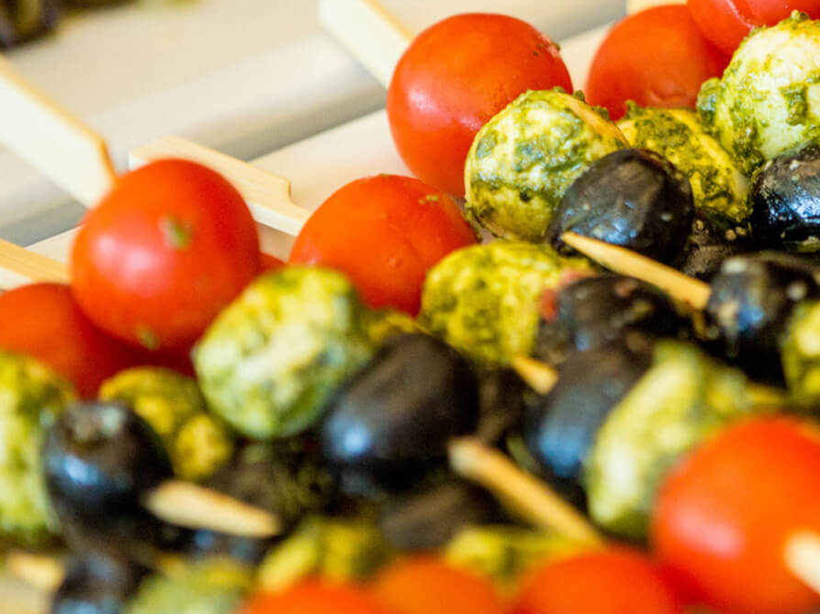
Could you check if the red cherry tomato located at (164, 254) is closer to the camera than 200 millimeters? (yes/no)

no

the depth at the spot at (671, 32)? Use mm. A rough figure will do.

399 millimeters

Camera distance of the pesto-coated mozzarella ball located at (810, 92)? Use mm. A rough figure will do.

360 millimeters

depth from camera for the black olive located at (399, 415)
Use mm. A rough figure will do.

318 millimeters

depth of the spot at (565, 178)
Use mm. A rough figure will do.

357 millimeters

